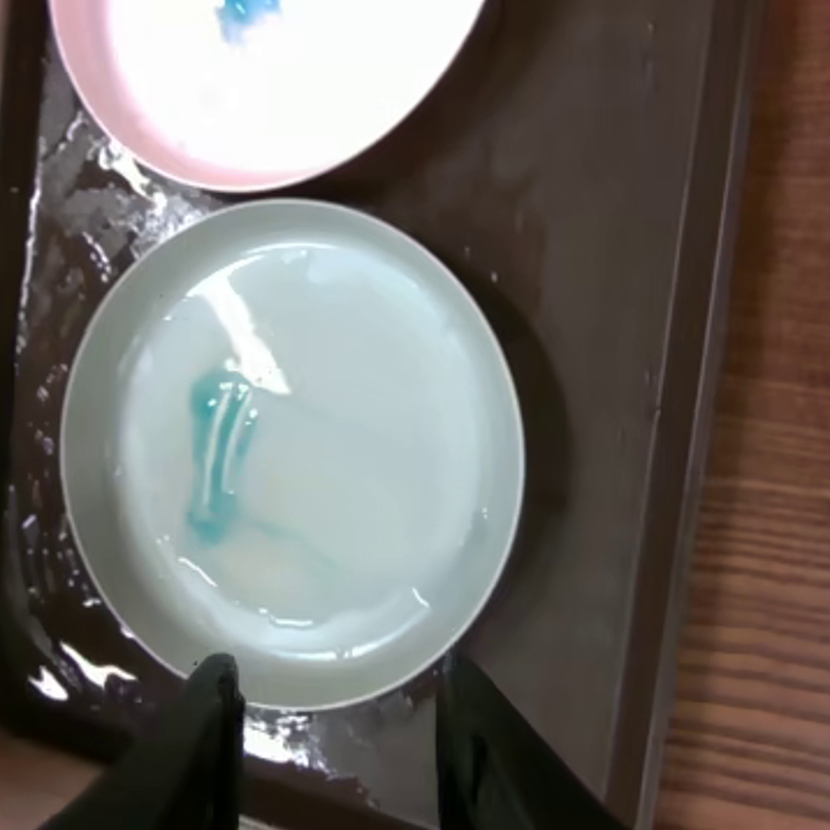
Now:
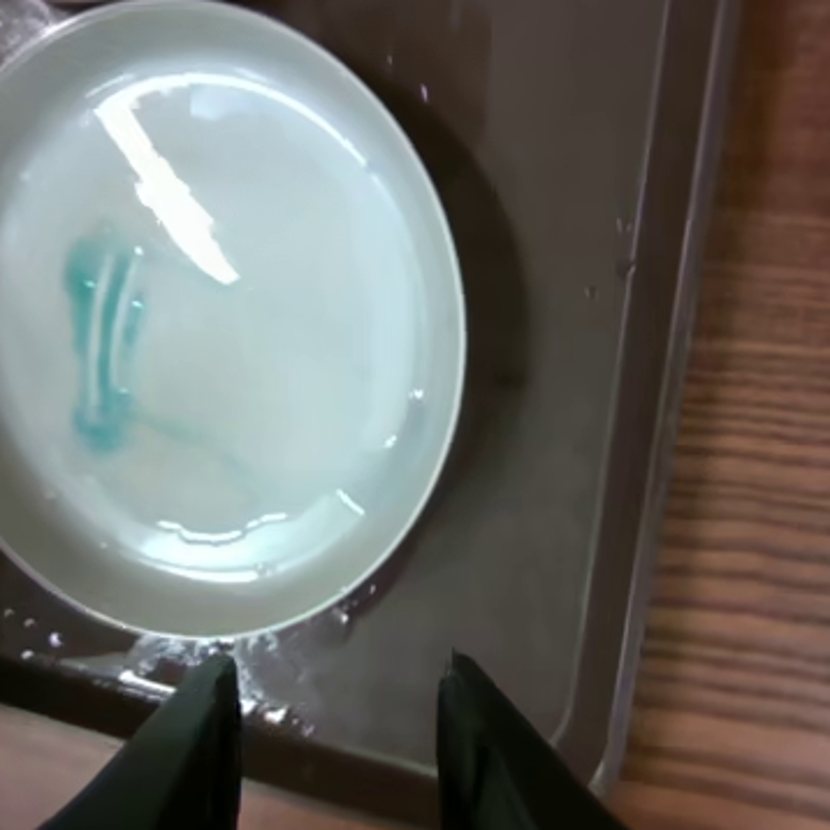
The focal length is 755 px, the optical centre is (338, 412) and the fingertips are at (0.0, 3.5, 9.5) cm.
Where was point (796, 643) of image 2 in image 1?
[802, 737]
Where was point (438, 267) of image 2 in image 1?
[500, 406]
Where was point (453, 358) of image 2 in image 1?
[512, 483]
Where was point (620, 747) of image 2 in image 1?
[650, 813]
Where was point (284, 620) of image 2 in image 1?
[355, 696]
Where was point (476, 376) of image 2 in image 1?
[531, 499]
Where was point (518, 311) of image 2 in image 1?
[564, 447]
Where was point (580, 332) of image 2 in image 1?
[615, 465]
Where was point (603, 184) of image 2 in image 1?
[634, 349]
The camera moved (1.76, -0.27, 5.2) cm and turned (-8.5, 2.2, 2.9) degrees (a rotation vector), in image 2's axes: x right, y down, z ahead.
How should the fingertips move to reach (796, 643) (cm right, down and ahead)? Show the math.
Same point in image 1: (802, 737)
Lens distortion: small
With the camera's turn undone = (802, 737) rotated by (8.5, -2.2, -2.9) degrees = (754, 585)
Shift in y = 585 - 643 = -58 px
Pixels from centre = 585 - 412 = 173 px
Depth = (focal length * move down - pixels from centre * move ahead) / shift = (755 * (-0.27) - 173 * 5.2) / (-58) = (-203.85 - 899.6) / (-58) = -1103.45 / (-58) = 19.0 cm
Right of the camera ≈ 11.7 cm
Down from the camera ≈ 5.9 cm
Offset = (right, down, depth) - fingertips = (11.7, 5.9, 19.0) - (0.0, 3.5, 9.5) = (11.7, 2.4, 9.5) cm
Between the fingers? no
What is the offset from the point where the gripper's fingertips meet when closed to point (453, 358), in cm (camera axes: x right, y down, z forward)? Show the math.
Same point in image 1: (512, 483)
Lens distortion: small
With the camera's turn undone = (512, 483) rotated by (8.5, -2.2, -2.9) degrees = (482, 363)
Shift in x = 482 - 453 = 29 px
Pixels from centre = 482 - 338 = 144 px
Depth = (focal length * move right - pixels from centre * move ahead) / shift = (755 * 1.76 - 144 * 5.2) / 29 = (1328.8 - 748.8) / 29 = 580 / 29 = 20.0 cm
Right of the camera = (x - centre x) * depth / focal length = (453 - 338) * 20.0 / 755 = 3.0 cm
Down from the camera = (y - centre y) * depth / focal length = (358 - 412) * 20.0 / 755 = -1.4 cm
Offset = (right, down, depth) - fingertips = (3.0, -1.4, 20.0) - (0.0, 3.5, 9.5) = (3.0, -4.9, 10.5) cm
Between the fingers? no
